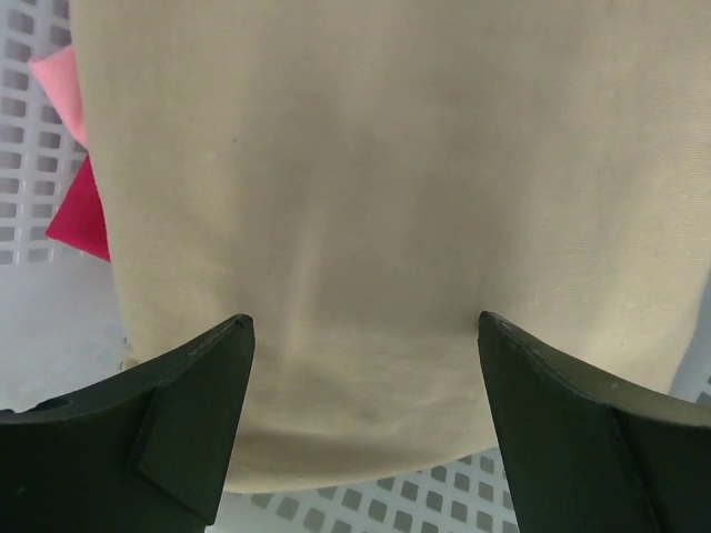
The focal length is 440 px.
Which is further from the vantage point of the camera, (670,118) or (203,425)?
(670,118)

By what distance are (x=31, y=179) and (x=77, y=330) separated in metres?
0.074

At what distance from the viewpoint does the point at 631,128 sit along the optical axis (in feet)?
0.463

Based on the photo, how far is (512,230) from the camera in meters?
0.148

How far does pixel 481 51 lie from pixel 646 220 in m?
0.080

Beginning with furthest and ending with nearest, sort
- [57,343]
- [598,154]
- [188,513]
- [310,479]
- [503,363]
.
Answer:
[57,343], [310,479], [598,154], [503,363], [188,513]

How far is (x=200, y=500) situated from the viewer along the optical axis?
10.5 centimetres

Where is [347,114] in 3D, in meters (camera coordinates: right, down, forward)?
(-0.005, -0.052, 0.148)

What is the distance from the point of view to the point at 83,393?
0.082 m

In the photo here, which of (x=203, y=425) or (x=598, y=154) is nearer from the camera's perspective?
(x=203, y=425)

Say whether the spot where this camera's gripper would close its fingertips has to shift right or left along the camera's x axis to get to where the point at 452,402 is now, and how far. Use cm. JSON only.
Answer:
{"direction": "right", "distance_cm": 3.5}

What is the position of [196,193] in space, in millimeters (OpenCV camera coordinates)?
(-61, -27, 160)

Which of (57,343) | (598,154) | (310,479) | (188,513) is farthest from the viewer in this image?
(57,343)

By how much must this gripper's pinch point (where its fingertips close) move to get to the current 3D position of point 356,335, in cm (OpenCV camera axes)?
(-0.3, 0.7, 1.7)

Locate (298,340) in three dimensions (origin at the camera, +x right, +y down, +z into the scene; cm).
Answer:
(-2.4, 2.8, 16.9)

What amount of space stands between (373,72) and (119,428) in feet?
0.409

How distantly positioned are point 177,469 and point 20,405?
0.155m

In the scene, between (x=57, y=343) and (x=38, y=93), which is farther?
(x=57, y=343)

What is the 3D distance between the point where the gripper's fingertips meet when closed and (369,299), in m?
0.014

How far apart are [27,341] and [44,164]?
3.30 inches

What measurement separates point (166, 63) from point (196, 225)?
57mm

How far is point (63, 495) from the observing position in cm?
6.1

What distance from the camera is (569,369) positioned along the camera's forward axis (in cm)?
9.4

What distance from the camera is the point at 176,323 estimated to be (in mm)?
173

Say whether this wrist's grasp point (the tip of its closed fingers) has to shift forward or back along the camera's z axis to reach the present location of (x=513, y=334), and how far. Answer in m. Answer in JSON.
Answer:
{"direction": "back", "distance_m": 0.029}

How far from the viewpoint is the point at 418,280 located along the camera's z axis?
0.158 m

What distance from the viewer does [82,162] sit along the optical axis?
0.653 feet
